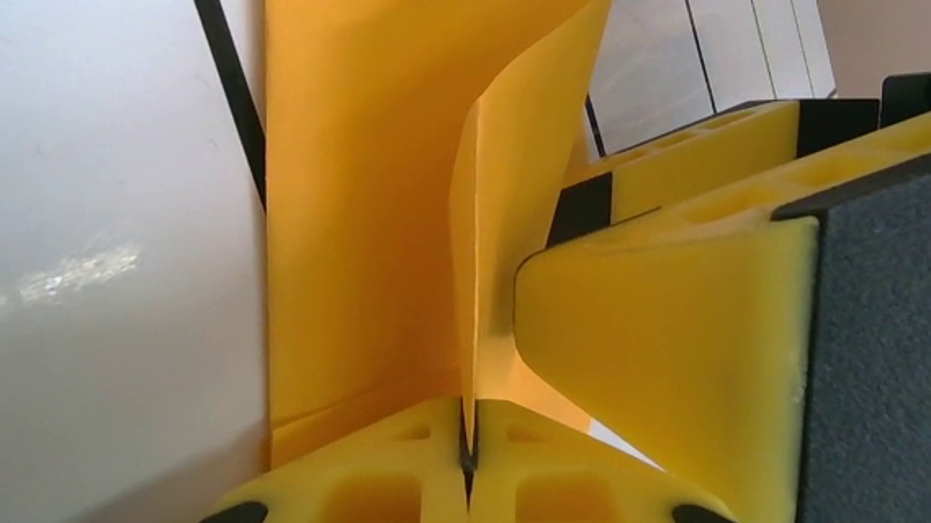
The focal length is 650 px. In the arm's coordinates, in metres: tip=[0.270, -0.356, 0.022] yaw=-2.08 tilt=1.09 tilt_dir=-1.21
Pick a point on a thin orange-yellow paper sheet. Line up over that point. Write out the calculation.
Thin orange-yellow paper sheet: at (436, 28)
Going straight down, the gripper lands at: (469, 432)
Error right in the image ~ -0.002 m
Error up in the image ~ 0.067 m
Image right, in the arm's axes = (cos(yaw), sin(yaw)) = (cos(-2.08), sin(-2.08)) = (-0.487, -0.873)
Image up, in the arm's axes = (-sin(yaw), cos(yaw)) = (0.873, -0.487)
Move = error right * image right + error up * image up = -0.002 * (-0.487, -0.873) + 0.067 * (0.873, -0.487) = (0.059, -0.031) m
Target = tip + move = (0.270, -0.356) + (0.059, -0.031) = (0.329, -0.387) m
Distance to move = sqrt(0.059**2 + (-0.031)**2) = 0.067 m
Lined up to begin with (within 0.02 m)? 0.067 >= 0.02, so no
